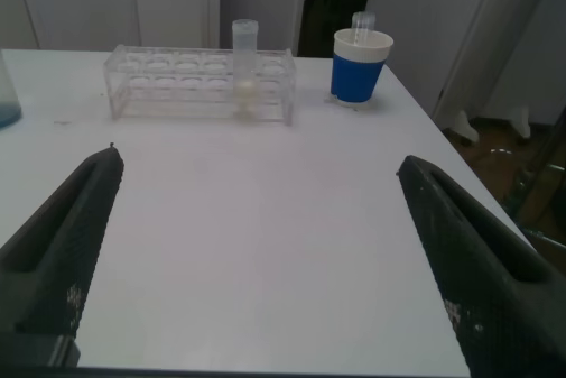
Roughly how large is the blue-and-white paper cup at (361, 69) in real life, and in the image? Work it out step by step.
Physical span ≈ 8.3 cm
Edge pixels: (359, 103), (363, 44)
Span in the image = sqrt((363 - 359)^2 + (103 - 44)^2) = 59 px
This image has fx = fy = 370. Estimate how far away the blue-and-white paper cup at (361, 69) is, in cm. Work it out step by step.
Depth = focal length * physical span / span in the image = 370 * 8.3 / 59 = 52.1 cm
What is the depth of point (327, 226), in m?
0.344
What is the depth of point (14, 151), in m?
0.425
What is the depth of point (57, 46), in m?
1.389
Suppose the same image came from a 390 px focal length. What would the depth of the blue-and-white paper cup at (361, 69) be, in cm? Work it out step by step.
Depth = focal length * physical span / span in the image = 390 * 8.3 / 59 = 54.9 cm
